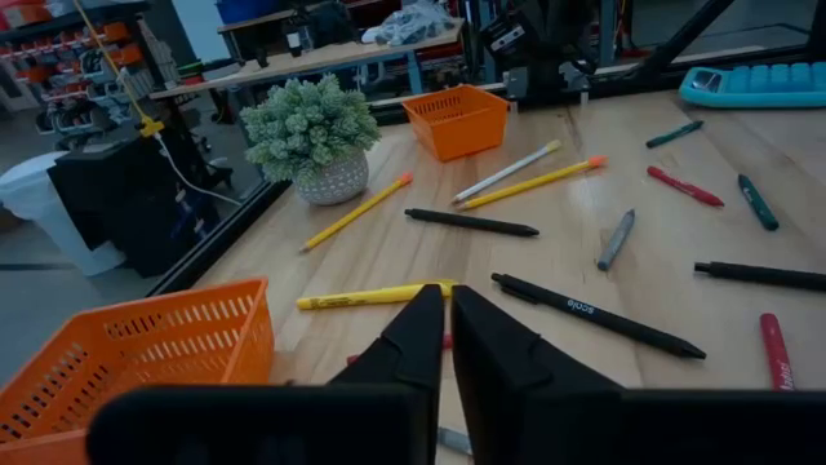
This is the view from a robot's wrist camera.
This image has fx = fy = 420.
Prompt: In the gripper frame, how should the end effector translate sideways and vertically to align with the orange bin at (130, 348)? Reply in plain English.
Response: Aligning the claw with the orange bin at (130, 348) in the end effector's frame takes 0.224 m to the left and 0.129 m down.

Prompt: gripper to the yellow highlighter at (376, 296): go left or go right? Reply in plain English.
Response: To line up with the yellow highlighter at (376, 296), the gripper must shift left.

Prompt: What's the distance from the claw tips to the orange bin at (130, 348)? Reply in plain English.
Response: The orange bin at (130, 348) sits 0.307 m from the gripper's fingertips.

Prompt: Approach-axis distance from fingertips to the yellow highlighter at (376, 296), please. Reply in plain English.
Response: The yellow highlighter at (376, 296) lies ahead of the gripper tips, along the gripper axis, by 0.201 m.

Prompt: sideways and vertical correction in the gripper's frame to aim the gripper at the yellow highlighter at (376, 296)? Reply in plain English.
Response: The in-plane displacement from the gripper axis to the yellow highlighter at (376, 296) amounts to 0.042 m to the left and 0.104 m down.

